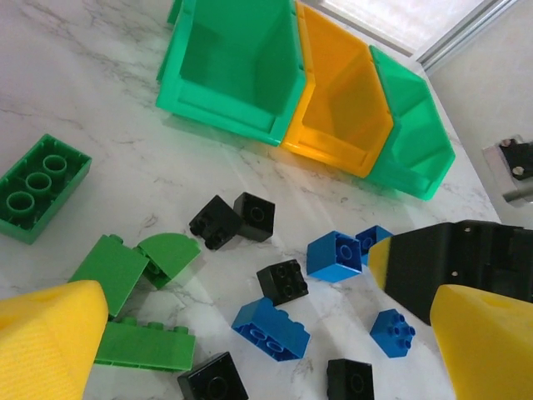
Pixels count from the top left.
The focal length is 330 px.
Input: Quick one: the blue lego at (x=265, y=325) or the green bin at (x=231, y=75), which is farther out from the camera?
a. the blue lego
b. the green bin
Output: b
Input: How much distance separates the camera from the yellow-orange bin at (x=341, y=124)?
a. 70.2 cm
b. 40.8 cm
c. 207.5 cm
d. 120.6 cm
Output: b
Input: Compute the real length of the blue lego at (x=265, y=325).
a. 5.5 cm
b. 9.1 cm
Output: a
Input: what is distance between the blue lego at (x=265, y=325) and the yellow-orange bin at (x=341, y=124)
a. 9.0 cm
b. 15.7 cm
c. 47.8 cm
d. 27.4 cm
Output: d
